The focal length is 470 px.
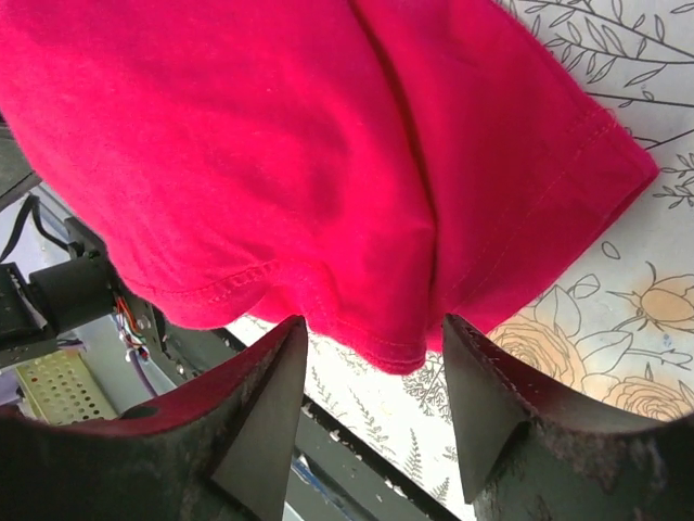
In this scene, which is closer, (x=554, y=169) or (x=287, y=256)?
(x=554, y=169)

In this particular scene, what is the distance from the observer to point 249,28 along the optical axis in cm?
12.4

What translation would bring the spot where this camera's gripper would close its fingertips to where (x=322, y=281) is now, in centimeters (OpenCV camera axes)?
(-1.7, -1.2, 2.0)

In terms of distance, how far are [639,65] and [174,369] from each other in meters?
0.44

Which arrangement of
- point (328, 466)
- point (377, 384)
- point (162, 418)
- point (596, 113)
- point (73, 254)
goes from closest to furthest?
point (162, 418), point (596, 113), point (377, 384), point (328, 466), point (73, 254)

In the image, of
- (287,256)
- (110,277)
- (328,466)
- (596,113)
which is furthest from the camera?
(110,277)

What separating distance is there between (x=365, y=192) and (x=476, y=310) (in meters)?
0.05

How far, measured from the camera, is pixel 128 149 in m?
0.14

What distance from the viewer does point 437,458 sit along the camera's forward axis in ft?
0.71

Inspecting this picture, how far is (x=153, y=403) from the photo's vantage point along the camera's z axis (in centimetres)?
8.3

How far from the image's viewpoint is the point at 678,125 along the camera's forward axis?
106mm

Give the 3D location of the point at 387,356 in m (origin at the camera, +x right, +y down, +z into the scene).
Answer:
(0.014, 0.032, 0.158)

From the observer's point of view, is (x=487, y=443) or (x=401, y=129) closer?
(x=487, y=443)

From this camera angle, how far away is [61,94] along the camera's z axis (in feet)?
0.45

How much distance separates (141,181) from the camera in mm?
150

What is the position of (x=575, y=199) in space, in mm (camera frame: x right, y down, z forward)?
(62, -17, 124)

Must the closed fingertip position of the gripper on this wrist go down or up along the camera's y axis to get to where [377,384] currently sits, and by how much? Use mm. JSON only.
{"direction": "down", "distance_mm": 42}

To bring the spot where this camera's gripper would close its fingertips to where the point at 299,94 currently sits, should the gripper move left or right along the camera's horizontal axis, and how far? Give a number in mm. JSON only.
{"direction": "left", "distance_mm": 22}

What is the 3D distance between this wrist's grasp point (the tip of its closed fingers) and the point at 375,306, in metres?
0.009

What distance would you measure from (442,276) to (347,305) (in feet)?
0.12

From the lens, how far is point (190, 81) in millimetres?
132

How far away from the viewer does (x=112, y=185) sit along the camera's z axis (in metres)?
0.15

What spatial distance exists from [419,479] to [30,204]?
1.665 ft

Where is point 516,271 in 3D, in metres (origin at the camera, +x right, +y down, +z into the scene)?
(0.053, 0.004, 0.142)

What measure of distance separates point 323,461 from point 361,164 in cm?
22.9

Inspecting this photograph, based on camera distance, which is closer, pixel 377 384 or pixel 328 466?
pixel 377 384

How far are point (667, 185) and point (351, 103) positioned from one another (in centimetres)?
8.4
